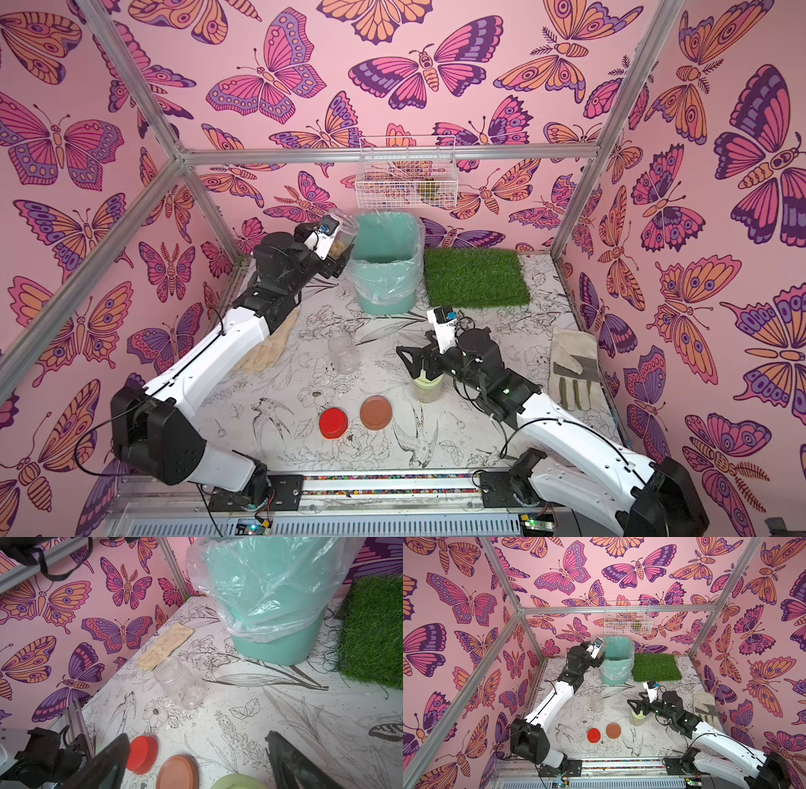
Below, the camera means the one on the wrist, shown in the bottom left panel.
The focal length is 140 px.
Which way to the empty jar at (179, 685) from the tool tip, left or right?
Left, that's it.
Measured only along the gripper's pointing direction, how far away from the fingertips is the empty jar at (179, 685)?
7.0 in ahead.
